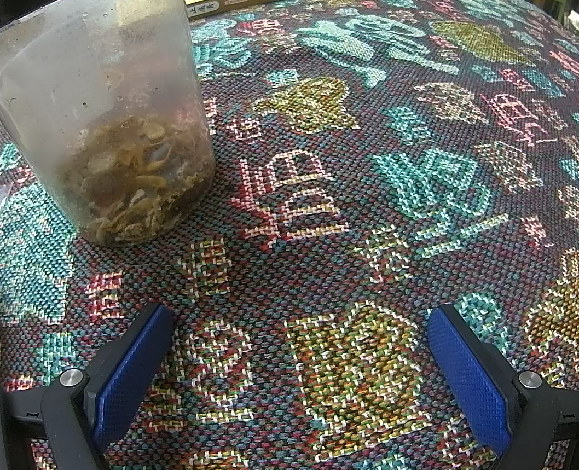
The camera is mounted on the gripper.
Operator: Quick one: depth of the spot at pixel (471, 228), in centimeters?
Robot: 13.8 cm
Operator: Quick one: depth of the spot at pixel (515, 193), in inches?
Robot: 5.9 in
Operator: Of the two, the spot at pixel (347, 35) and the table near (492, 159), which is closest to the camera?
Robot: the table near (492, 159)
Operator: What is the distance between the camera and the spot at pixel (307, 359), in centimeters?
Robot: 11.3 cm
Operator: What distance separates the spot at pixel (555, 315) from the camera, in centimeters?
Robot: 10.9 cm
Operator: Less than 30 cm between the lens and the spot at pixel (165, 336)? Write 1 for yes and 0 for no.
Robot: 1
